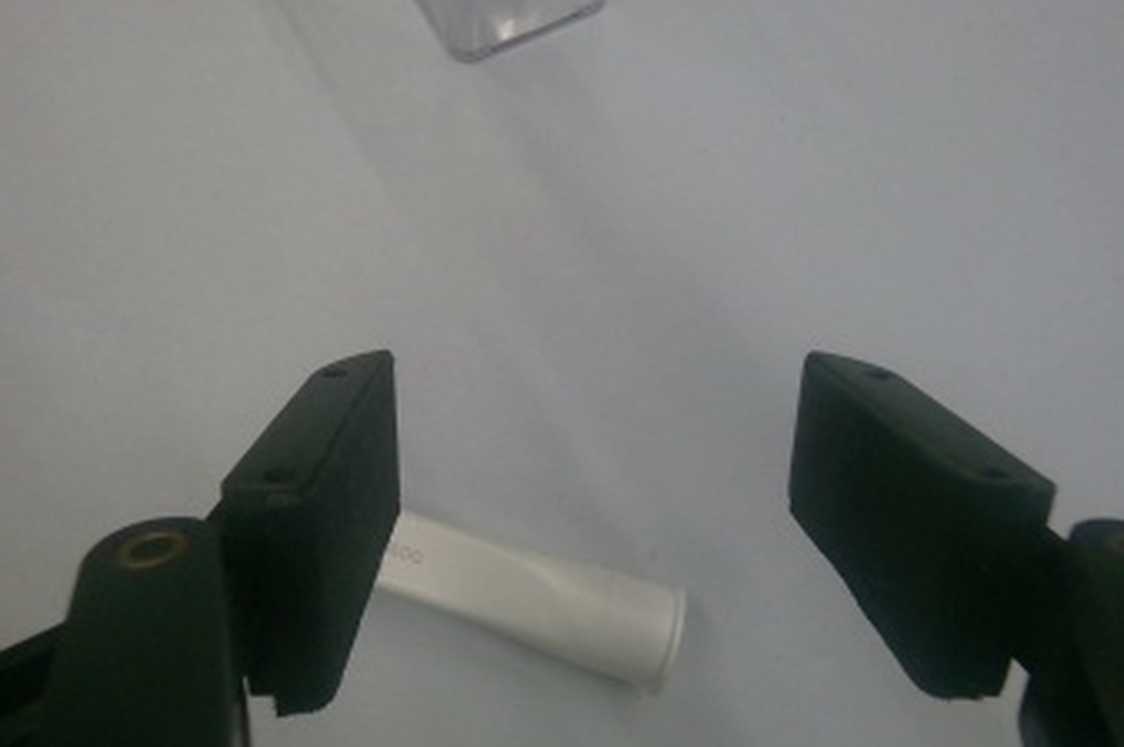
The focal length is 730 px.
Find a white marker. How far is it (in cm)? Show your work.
Location: (528, 598)
Edge pixels: (520, 642), (545, 555)
Size in the image = √((545 - 520)² + (642 - 555)²) = 91 px
Physical size ≈ 2.1 cm
Distance = focal length · physical size / size in the image = 730 · 2.1 / 91 = 16.8 cm
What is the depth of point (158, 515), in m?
0.193
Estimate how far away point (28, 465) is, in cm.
19.1
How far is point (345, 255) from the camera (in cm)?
21.5
